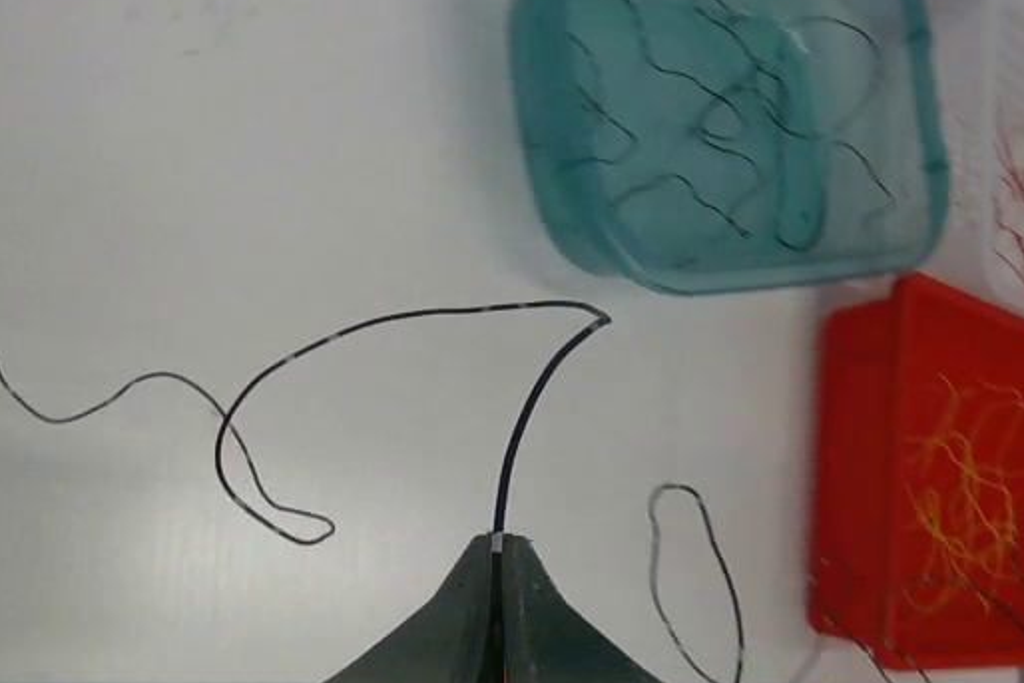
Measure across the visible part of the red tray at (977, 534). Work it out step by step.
Real size ≈ 29.3 cm
Opposite edges: (974, 297), (974, 666)
Apparent size = 666 - 297 = 369 px
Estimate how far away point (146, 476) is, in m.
0.366
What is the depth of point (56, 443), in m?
0.347
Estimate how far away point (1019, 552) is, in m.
0.783
